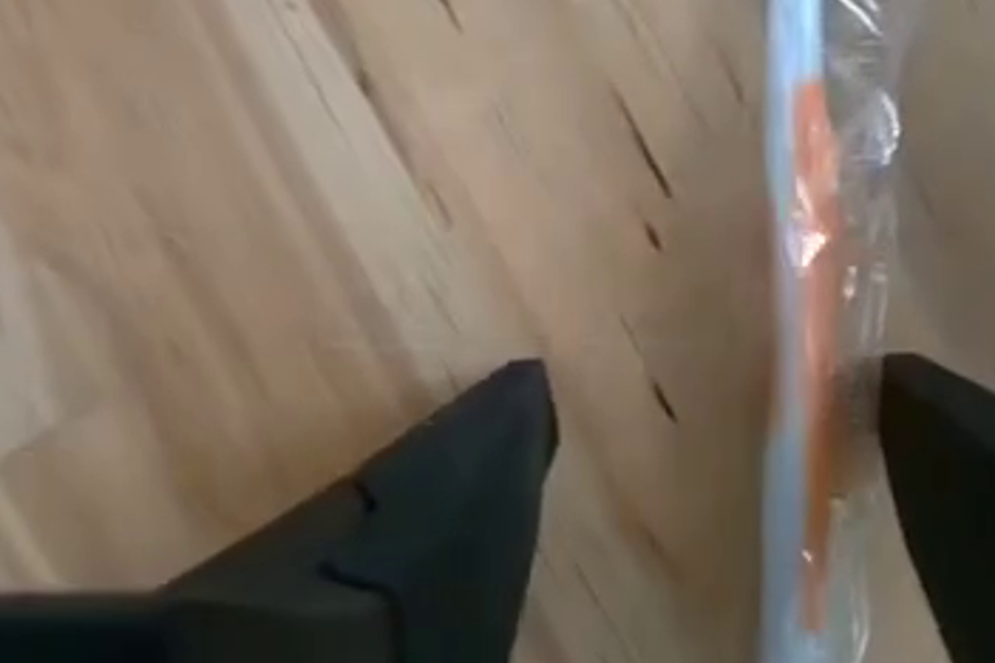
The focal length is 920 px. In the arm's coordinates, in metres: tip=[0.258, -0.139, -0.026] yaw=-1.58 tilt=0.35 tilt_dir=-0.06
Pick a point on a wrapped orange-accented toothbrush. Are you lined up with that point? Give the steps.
Wrapped orange-accented toothbrush: pixel (814, 262)
Where the gripper would land: (727, 387)
Offset right in the image ≈ 0.007 m
Offset up in the image ≈ 0.015 m
Image right, in the arm's axes = (cos(yaw), sin(yaw)) = (cos(-1.58), sin(-1.58)) = (-0.009, -1.000)
Image up, in the arm's axes = (-sin(yaw), cos(yaw)) = (1.000, -0.009)
Move = offset right × image right + offset up × image up = 0.007 × (-0.009, -1.000) + 0.015 × (1.000, -0.009) = (0.015, -0.007) m
Target = tip + move = (0.258, -0.139) + (0.015, -0.007) = (0.273, -0.146) m
Length of the move = √(0.015² + (-0.007)²) = 0.017 m
Lined up (within 0.02 m)? 0.017 < 0.02, so yes
